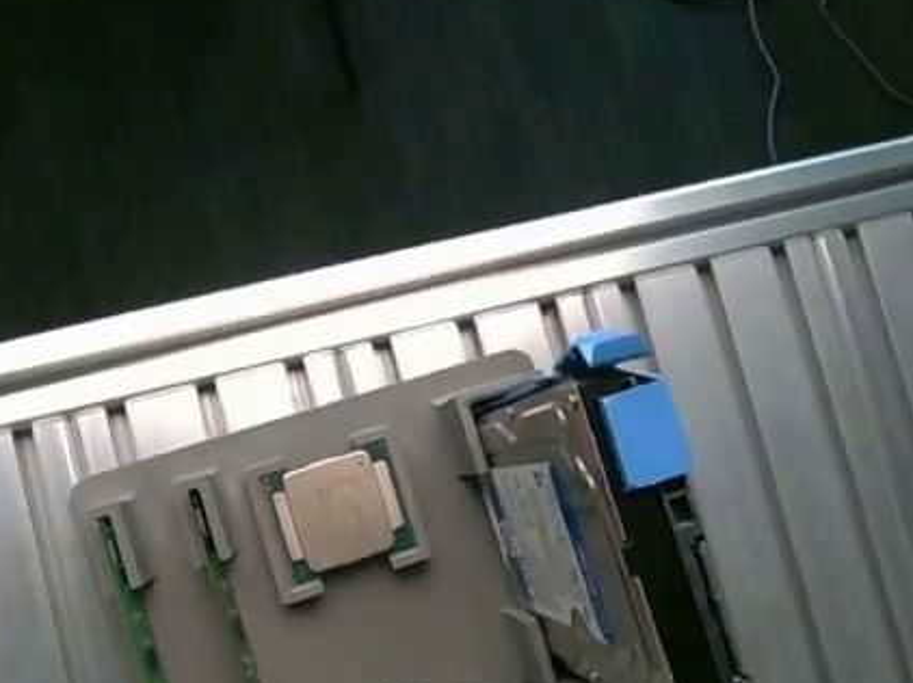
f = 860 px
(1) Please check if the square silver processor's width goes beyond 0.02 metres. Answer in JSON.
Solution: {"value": true}
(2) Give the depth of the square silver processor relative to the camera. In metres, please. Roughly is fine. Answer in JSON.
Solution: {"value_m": 0.35}
